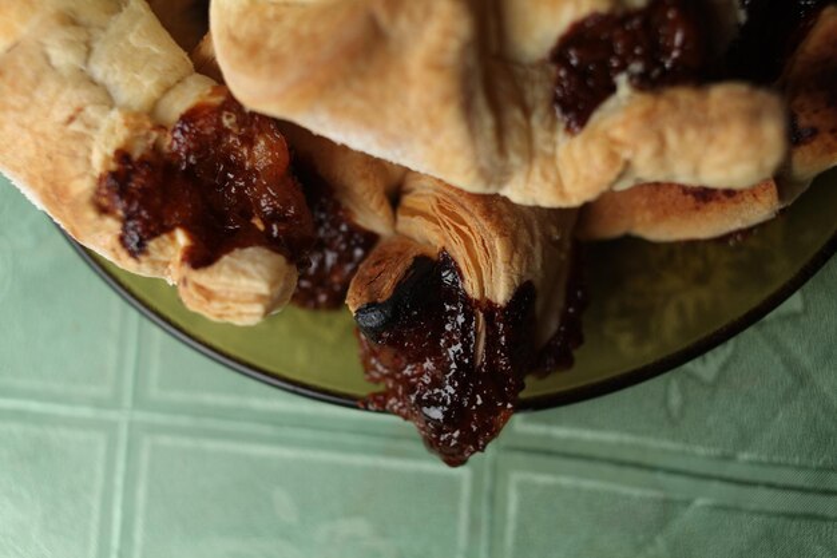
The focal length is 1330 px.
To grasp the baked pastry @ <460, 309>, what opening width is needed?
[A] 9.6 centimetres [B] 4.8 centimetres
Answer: [B]
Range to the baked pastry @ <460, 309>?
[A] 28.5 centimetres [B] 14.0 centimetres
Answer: [A]
